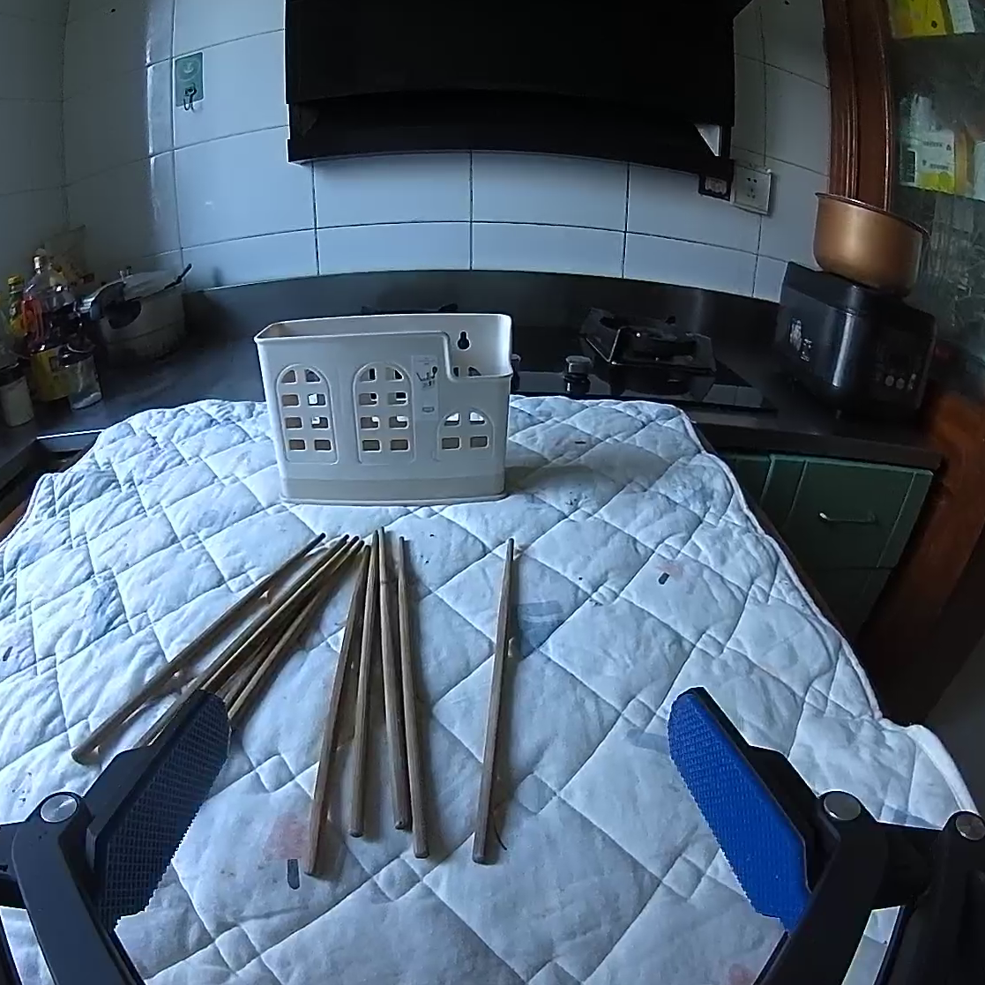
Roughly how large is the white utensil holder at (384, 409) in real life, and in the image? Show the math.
Actual size ≈ 18.6 cm
Opposite edges: (269, 408), (507, 408)
Apparent size = 507 - 269 = 238 px
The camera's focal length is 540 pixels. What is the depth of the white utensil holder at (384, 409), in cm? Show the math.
Depth = focal length * actual size / apparent size = 540 * 18.6 / 238 = 42.2 cm
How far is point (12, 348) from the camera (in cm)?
75.3
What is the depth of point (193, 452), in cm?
54.3
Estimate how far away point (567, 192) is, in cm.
93.5
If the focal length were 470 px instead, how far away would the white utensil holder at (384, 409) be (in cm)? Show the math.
Depth = focal length * actual size / apparent size = 470 * 18.6 / 238 = 36.7 cm
